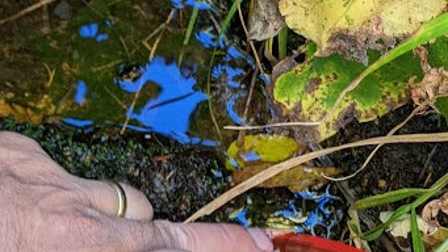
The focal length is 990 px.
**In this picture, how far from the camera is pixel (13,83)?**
Roughly 55.6 centimeters

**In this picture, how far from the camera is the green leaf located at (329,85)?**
Roughly 47.7 centimeters

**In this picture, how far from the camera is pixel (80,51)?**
Roughly 55.8 centimeters

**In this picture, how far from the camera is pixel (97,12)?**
Roughly 55.7 centimeters

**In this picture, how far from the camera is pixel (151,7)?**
Roughly 55.6 centimeters

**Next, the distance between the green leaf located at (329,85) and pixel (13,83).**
Roughly 18.9 centimeters

